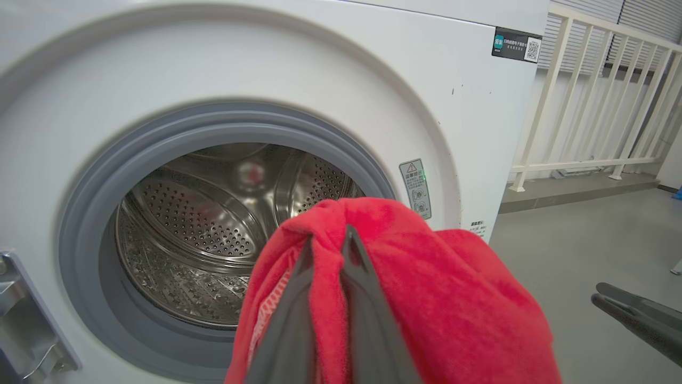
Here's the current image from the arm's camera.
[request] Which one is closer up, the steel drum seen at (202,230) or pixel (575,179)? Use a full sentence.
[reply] When the steel drum seen at (202,230) and pixel (575,179) are compared by distance to the camera, the closer is the steel drum seen at (202,230).
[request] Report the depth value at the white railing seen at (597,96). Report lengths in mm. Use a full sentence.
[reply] The camera is separated from the white railing seen at (597,96) by 1289 millimetres.
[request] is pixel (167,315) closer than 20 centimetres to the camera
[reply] no
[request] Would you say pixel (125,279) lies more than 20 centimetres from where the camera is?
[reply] yes
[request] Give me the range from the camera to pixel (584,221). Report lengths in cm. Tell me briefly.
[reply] Pixel (584,221) is at a depth of 125.1 centimetres.
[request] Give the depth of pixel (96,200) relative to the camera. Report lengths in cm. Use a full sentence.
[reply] From where the picture was taken, pixel (96,200) is about 17.9 centimetres away.
